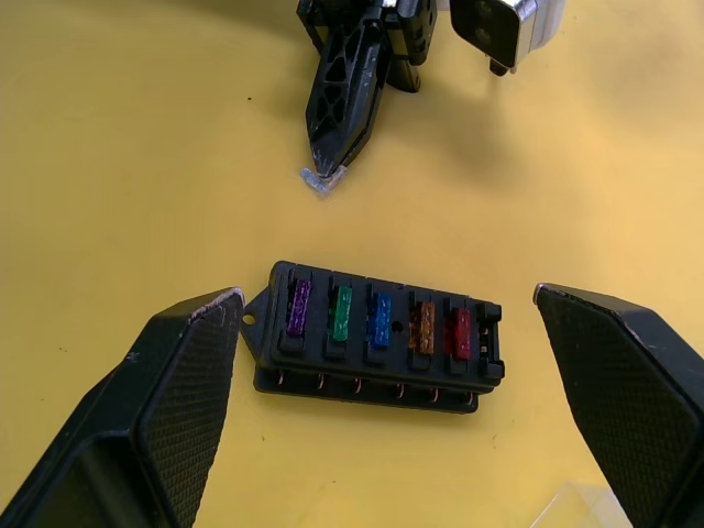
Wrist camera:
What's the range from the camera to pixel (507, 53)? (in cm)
About 21 centimetres from the camera.

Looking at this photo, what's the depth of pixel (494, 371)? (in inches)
Somewhere near 7 inches.

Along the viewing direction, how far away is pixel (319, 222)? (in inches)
It's roughly 8 inches from the lens.

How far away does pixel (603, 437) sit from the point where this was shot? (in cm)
It's about 8 centimetres away.

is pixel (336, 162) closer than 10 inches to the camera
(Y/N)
Y

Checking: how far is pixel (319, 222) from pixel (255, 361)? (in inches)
Approximately 3 inches.

